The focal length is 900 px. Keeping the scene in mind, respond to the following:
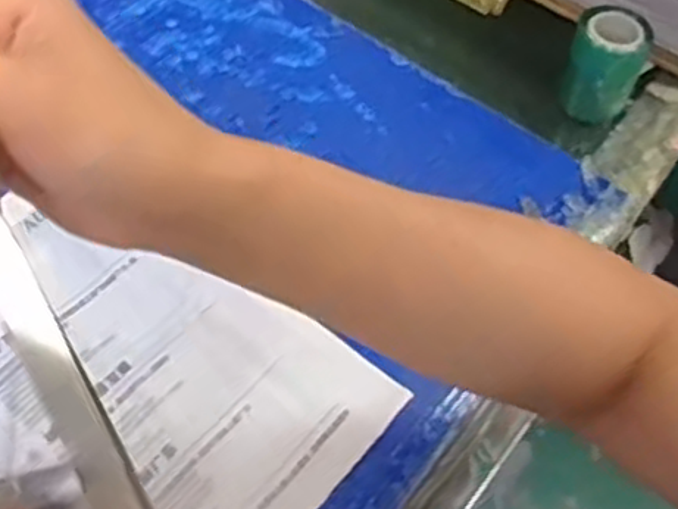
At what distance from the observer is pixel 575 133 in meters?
0.623

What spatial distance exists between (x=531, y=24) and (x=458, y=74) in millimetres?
84

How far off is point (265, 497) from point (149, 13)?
14.70 inches

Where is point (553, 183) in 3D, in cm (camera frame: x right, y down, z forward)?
(14.0, -4.8, 59.7)

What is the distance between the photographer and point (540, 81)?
649mm

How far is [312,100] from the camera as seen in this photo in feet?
2.040

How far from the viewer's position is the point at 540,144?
0.614 meters

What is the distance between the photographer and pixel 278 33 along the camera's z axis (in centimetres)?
65.2

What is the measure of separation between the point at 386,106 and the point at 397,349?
11.27 inches

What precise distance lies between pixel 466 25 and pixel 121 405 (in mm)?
383

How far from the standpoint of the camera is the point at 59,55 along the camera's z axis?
270 mm

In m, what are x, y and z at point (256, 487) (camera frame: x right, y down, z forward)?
(-0.043, 0.118, 0.467)

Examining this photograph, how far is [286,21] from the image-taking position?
2.159 ft

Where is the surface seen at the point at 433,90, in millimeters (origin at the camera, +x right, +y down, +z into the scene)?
(66, -116, 634)

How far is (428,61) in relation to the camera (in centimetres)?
64.9

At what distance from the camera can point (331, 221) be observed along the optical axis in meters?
0.320

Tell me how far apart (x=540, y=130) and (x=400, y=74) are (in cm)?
10.5
